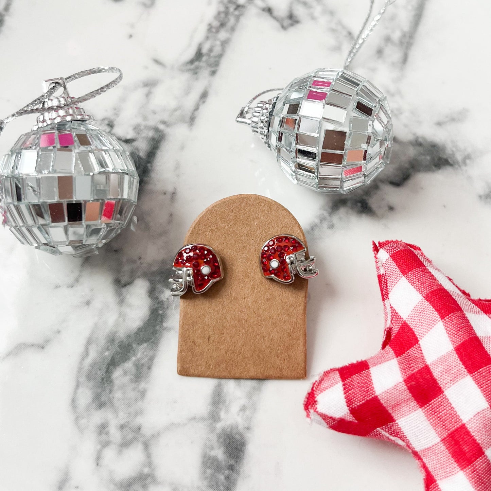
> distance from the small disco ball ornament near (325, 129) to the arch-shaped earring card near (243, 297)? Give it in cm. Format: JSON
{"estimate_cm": 5.0}
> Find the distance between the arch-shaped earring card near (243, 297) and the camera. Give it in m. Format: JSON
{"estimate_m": 0.188}
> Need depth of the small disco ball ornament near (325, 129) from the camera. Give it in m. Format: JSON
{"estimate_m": 0.172}
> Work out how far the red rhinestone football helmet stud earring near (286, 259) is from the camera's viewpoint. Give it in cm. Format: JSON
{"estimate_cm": 18.4}
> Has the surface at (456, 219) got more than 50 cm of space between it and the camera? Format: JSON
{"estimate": false}
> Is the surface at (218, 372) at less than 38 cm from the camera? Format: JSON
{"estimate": true}
